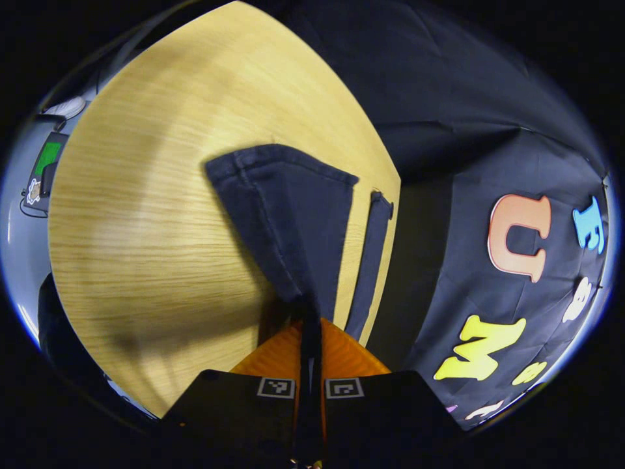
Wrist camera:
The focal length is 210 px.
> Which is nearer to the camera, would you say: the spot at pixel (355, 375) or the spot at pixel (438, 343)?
the spot at pixel (355, 375)
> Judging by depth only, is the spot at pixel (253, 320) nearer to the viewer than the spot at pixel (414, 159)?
yes
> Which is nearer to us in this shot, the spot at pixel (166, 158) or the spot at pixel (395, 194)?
the spot at pixel (166, 158)
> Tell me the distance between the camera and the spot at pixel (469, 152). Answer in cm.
50.8 centimetres
